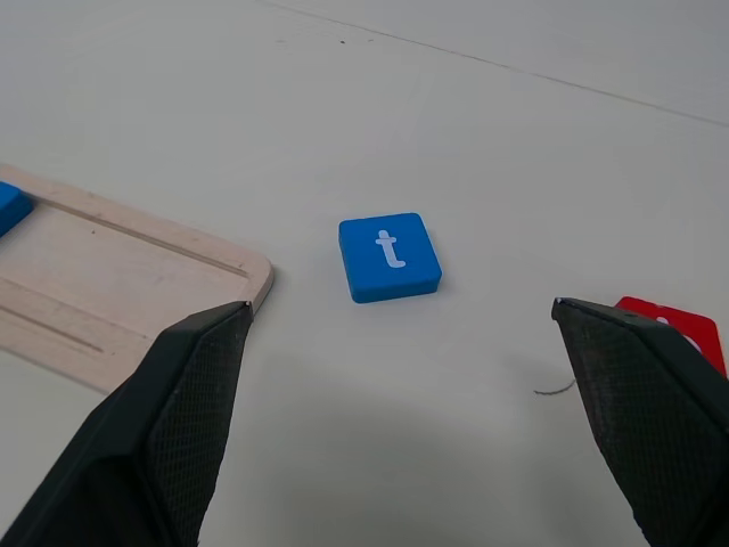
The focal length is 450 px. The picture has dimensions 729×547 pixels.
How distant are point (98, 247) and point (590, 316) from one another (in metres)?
0.163

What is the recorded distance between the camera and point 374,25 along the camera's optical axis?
0.289 m

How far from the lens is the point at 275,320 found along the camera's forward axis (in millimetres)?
156

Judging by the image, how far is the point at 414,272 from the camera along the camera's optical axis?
16.0 centimetres

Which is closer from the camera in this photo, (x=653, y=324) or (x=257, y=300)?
(x=653, y=324)

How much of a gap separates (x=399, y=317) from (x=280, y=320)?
42 millimetres

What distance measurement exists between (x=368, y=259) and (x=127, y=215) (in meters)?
0.097

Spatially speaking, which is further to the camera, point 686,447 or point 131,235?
point 131,235

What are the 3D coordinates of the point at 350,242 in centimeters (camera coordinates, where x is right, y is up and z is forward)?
(-0.3, 1.2, 16.5)

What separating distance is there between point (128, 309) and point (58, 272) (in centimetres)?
3.1

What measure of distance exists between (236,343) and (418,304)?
0.087 meters

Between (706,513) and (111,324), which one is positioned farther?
(111,324)

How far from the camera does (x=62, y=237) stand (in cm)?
16.7

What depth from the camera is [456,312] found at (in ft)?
0.538

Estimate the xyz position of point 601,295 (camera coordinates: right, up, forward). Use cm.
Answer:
(9.3, -0.8, 17.1)

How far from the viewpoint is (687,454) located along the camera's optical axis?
62 millimetres

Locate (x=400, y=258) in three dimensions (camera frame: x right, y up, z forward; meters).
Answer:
(0.015, 0.006, 0.163)

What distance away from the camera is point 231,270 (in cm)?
16.5

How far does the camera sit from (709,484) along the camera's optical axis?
0.060 m

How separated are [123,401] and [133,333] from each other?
95 millimetres

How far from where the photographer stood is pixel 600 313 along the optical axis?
0.087m
